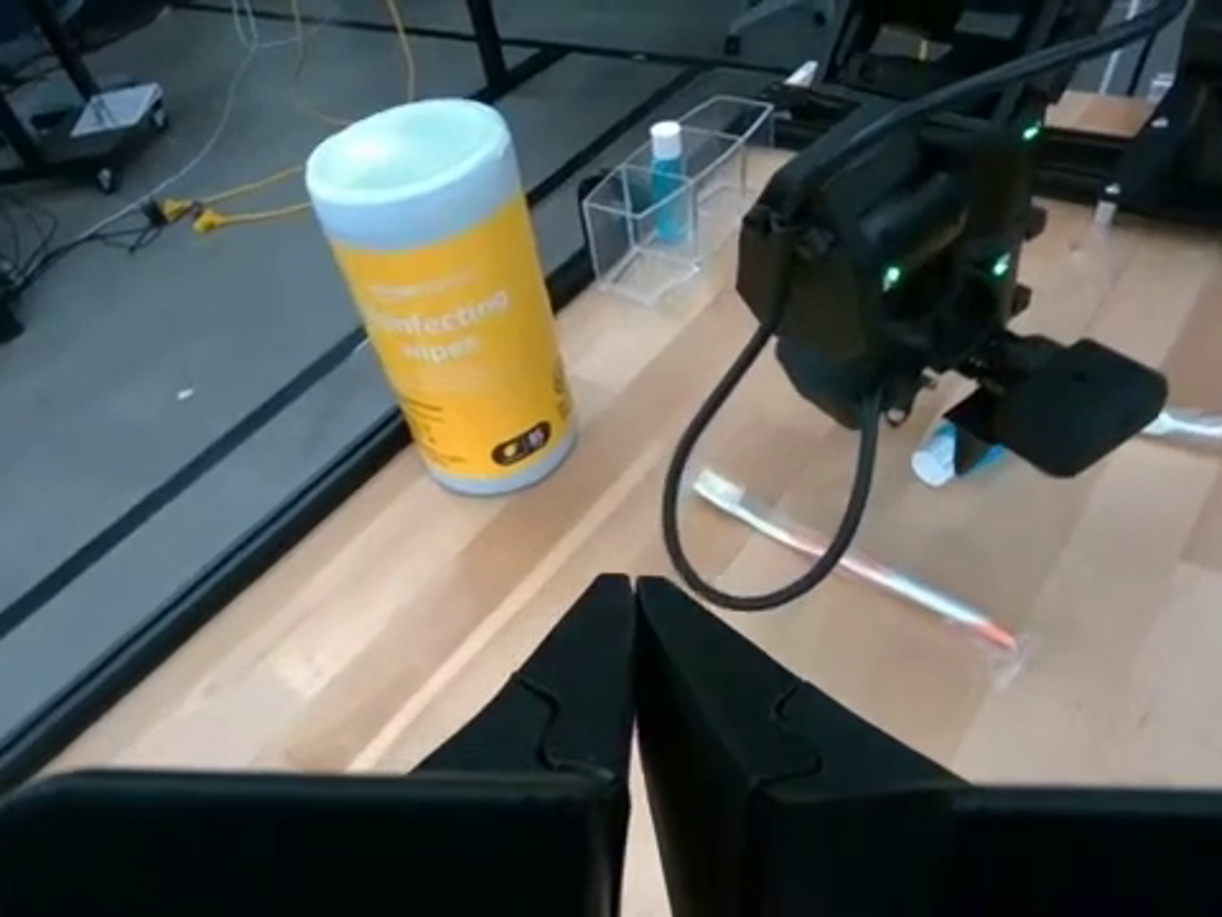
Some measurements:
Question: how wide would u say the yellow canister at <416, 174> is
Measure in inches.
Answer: 3.9

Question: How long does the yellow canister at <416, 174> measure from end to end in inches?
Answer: 8.9

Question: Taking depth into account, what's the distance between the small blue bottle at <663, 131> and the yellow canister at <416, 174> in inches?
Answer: 11.8

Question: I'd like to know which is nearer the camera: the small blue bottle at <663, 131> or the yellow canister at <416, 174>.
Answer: yellow canister

